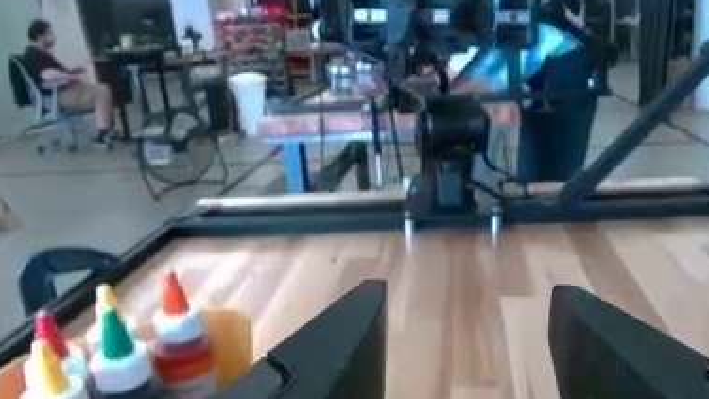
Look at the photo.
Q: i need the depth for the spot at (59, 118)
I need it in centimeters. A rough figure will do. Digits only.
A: 477
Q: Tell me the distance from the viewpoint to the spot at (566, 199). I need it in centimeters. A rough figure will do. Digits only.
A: 74
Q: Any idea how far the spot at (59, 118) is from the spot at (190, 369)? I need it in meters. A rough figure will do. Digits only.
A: 4.91
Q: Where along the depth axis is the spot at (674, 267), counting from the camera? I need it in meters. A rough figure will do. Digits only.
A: 0.56
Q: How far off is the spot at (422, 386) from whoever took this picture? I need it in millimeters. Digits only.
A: 433
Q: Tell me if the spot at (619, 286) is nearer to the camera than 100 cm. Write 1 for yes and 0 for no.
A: 1
